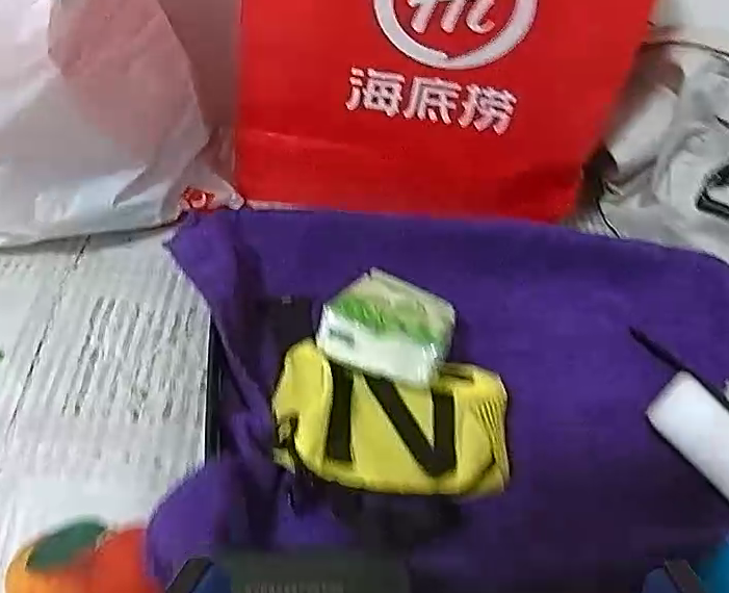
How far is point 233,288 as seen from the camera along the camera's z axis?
309 mm

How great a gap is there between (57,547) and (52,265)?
17.6cm

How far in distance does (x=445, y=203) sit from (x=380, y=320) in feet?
0.51

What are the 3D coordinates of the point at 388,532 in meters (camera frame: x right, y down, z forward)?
(0.008, 0.092, 0.240)

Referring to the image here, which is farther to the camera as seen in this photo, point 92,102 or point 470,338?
point 470,338

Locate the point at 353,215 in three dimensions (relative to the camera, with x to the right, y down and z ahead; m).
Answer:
(-0.007, -0.045, 0.357)

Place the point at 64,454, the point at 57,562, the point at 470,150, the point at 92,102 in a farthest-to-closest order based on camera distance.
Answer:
the point at 470,150
the point at 92,102
the point at 64,454
the point at 57,562

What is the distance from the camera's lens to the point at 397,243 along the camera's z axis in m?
0.36

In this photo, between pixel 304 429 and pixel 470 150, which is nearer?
pixel 304 429

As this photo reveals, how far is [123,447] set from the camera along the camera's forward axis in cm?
27.3

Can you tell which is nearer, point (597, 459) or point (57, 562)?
point (57, 562)

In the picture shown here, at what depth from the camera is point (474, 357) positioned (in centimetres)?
33.9

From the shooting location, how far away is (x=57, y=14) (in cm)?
24.0

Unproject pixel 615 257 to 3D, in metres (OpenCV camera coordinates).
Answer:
(0.160, -0.028, 0.389)

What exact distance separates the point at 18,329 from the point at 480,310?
0.26m

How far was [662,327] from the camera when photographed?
1.261 feet

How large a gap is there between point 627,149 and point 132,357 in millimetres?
340

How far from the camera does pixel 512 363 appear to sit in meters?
0.34

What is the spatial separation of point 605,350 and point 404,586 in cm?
22.5

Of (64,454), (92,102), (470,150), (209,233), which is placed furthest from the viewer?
(470,150)

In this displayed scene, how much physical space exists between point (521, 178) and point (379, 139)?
94mm

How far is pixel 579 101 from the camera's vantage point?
35.8 cm

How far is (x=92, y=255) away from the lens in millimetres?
358
